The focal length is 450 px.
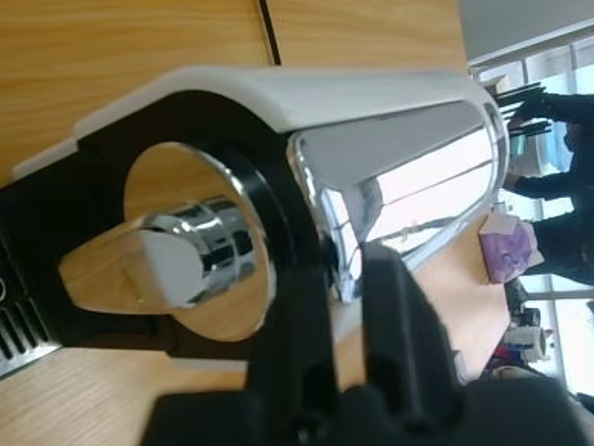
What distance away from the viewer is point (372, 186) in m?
0.141

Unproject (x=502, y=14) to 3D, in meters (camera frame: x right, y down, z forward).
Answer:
(0.712, -0.714, 1.620)

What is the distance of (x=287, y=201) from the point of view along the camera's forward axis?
0.130m

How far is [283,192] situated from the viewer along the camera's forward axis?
0.426 ft

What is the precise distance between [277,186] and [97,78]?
24.0cm

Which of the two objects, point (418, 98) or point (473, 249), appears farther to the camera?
point (473, 249)

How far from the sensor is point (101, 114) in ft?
0.568

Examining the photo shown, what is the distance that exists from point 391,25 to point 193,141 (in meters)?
0.620

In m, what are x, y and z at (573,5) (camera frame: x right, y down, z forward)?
(0.896, -0.703, 1.499)

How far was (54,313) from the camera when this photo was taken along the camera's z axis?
0.243 m

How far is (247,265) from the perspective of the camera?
0.134 m

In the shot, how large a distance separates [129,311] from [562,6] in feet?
5.935

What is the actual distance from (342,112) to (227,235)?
0.051m

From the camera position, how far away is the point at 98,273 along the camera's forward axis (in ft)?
0.462

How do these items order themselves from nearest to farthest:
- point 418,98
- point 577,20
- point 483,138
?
point 418,98, point 483,138, point 577,20

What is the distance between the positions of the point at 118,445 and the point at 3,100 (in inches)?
8.36

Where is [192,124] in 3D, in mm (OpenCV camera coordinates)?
(-31, -29, 145)

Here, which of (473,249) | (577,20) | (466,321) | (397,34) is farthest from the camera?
(577,20)

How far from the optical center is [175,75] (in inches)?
5.72

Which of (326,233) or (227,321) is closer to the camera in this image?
(326,233)

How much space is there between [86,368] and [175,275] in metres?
0.193

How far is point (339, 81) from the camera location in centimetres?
15.9

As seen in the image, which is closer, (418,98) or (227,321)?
(227,321)
